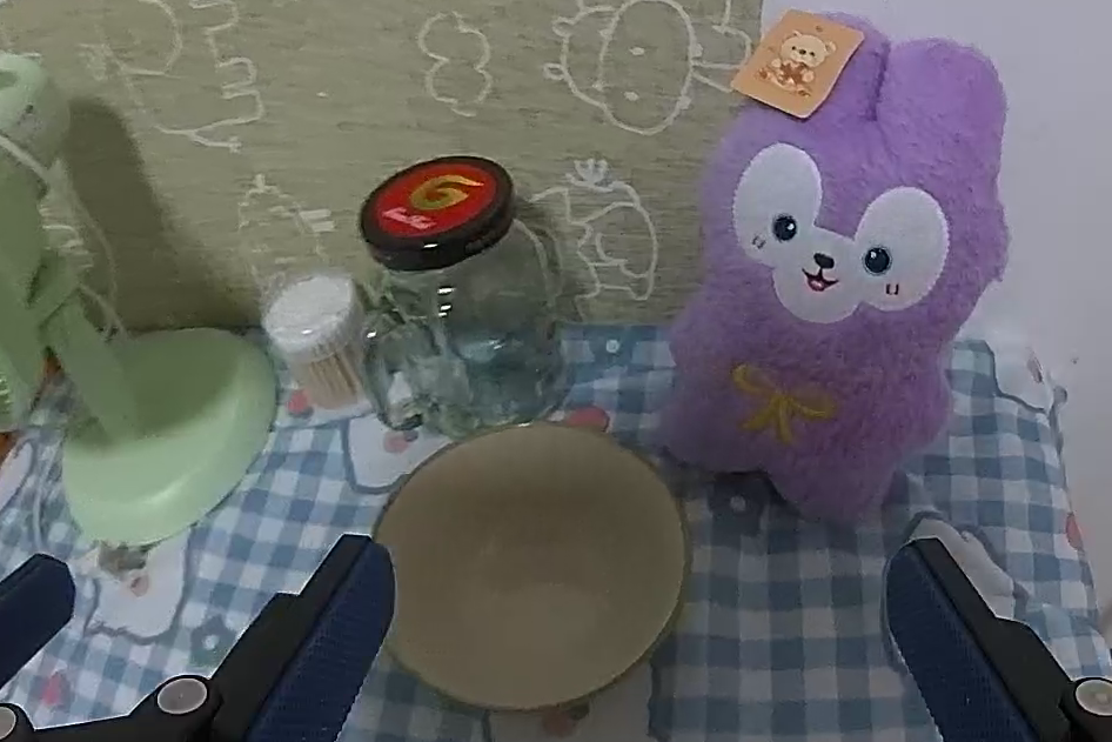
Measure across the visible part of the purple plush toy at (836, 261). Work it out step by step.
Actual size ≈ 12.3 cm
Edge pixels: (701, 211), (970, 312)
Size in the image = √((970 − 701)² + (312 − 211)²) = 287 px
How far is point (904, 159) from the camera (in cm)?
26.6
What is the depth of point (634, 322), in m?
0.435
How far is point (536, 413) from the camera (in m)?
0.380
